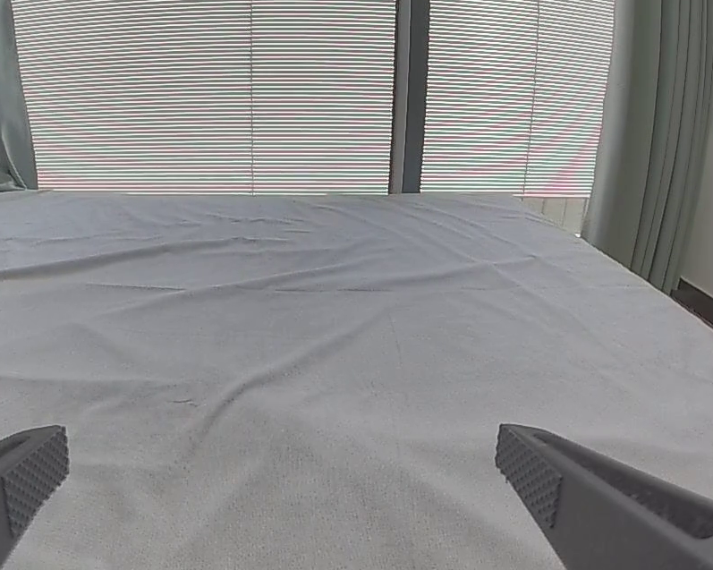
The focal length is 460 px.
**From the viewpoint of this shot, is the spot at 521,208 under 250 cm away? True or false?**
true

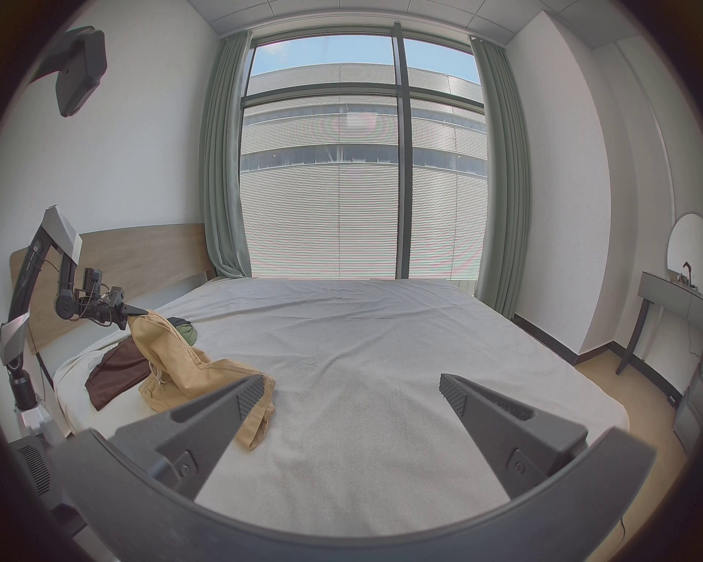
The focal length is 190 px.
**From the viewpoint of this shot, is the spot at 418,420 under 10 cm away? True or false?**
false

